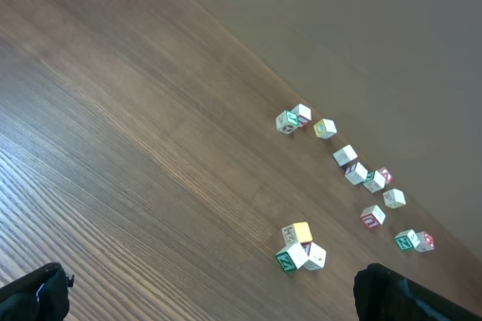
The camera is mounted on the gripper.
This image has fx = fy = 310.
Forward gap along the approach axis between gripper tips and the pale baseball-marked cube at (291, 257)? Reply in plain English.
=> 27.0 centimeters along the approach axis.
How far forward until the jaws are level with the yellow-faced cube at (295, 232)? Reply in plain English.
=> Close to 30.6 centimeters.
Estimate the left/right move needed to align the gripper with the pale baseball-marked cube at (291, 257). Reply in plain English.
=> Approximately 10.6 centimeters right.
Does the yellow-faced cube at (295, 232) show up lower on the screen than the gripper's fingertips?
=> No.
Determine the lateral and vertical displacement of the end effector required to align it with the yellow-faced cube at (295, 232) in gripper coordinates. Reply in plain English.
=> Move 11.9 centimeters right and 21.5 centimeters down.
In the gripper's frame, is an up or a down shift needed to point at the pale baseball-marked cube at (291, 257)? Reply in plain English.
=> It's down.
